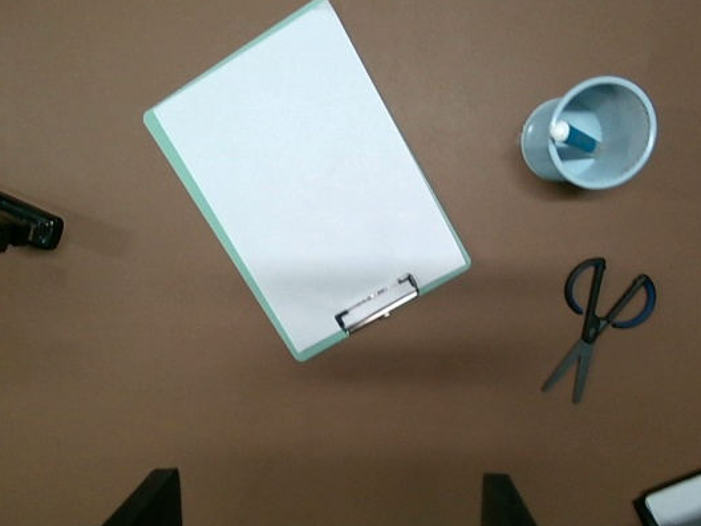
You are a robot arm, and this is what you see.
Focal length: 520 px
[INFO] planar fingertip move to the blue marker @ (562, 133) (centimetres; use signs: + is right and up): (+16.7, +16.2)
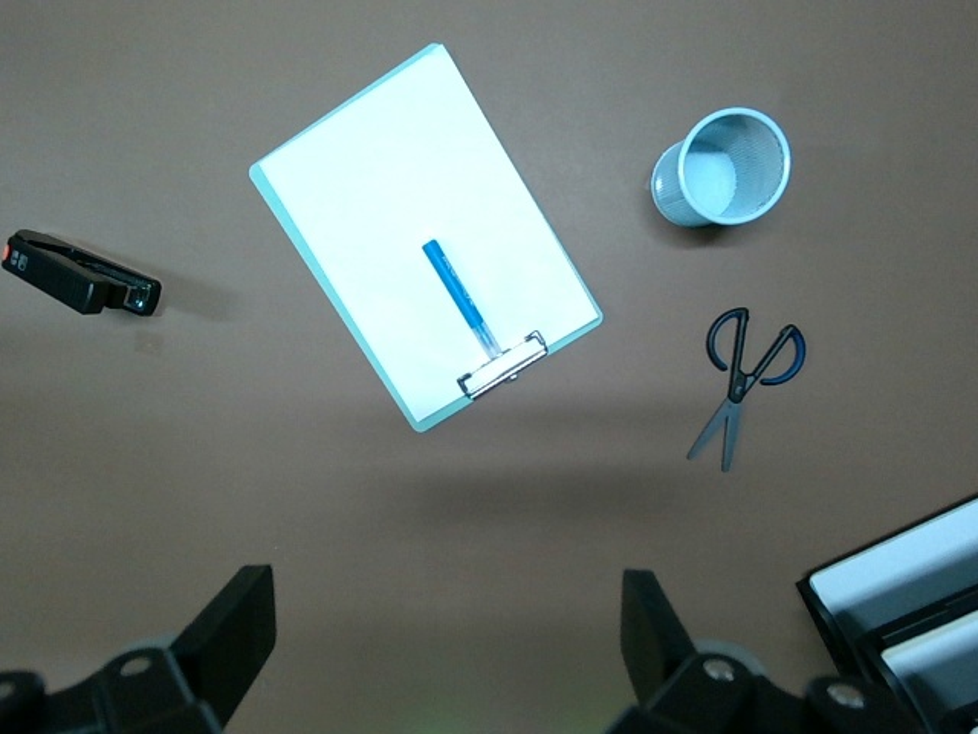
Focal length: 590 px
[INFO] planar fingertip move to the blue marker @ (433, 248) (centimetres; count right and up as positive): (-4.2, +12.8)
